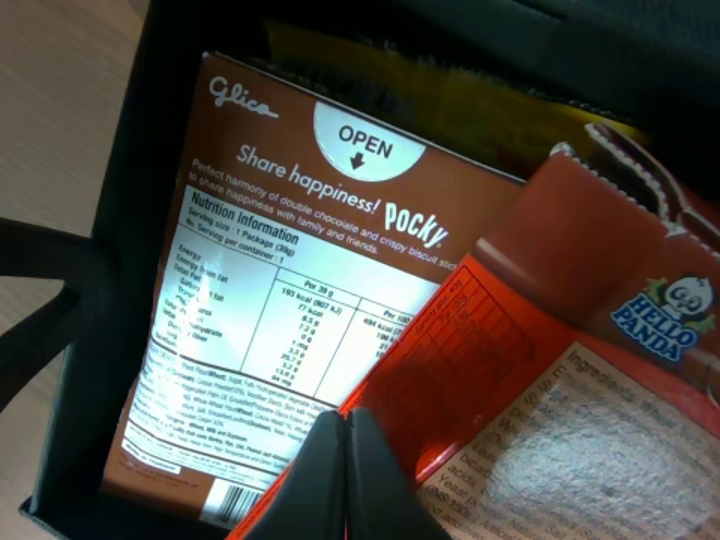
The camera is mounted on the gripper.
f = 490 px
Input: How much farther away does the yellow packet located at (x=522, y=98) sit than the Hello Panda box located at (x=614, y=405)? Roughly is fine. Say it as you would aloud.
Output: Four centimetres
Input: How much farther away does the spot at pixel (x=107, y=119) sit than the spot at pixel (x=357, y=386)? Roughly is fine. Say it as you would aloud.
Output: Seven centimetres
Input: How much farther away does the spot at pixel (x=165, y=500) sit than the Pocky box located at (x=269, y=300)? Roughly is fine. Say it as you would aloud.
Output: Four centimetres
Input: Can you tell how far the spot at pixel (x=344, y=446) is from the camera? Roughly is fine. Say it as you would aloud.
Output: Eight centimetres
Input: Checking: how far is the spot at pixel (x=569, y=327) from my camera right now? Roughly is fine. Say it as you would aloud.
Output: Nine centimetres
